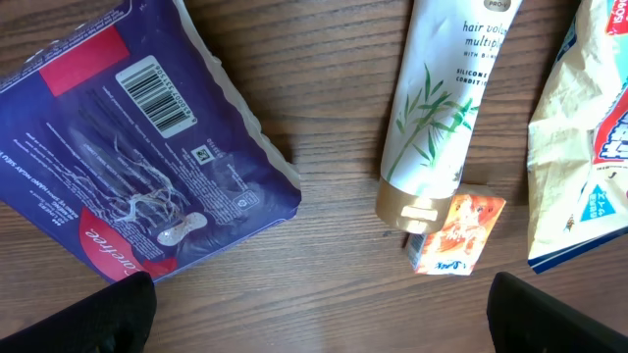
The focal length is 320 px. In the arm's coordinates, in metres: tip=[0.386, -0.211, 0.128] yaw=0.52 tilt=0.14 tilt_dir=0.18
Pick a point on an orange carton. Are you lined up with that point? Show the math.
Orange carton: pixel (444, 251)
Where the gripper would land: (288, 131)
Error right in the picture ≈ 0.117 m
Error up in the picture ≈ -0.092 m
Picture right, in the arm's axes = (cos(yaw), sin(yaw)) = (cos(0.52), sin(0.52)) = (0.868, 0.497)
Picture up, in the arm's axes = (-sin(yaw), cos(yaw)) = (-0.497, 0.868)
Move = error right × picture right + error up × picture up = 0.117 × (0.868, 0.497) + (-0.092) × (-0.497, 0.868) = (0.147, -0.022) m
New position = tip + move = (0.386, -0.211) + (0.147, -0.022) = (0.533, -0.233) m
Length of the move = √(0.147² + (-0.022)²) = 0.149 m
Lined up (within 0.02 m)? 0.149 ≥ 0.02, so no
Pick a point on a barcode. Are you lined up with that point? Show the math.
Barcode: pixel (144, 81)
Where the gripper would land: (288, 131)
Error right in the picture ≈ -0.061 m
Error up in the picture ≈ 0.046 m
Picture right, in the arm's axes = (cos(yaw), sin(yaw)) = (cos(0.52), sin(0.52)) = (0.868, 0.497)
Picture up, in the arm's axes = (-sin(yaw), cos(yaw)) = (-0.497, 0.868)
Move = error right × picture right + error up × picture up = -0.061 × (0.868, 0.497) + 0.046 × (-0.497, 0.868) = (-0.076, 0.010) m
New position = tip + move = (0.386, -0.211) + (-0.076, 0.010) = (0.310, -0.201) m
Length of the move = √((-0.076)² + 0.010²) = 0.077 m
Lined up (within 0.02 m)? 0.077 ≥ 0.02, so no
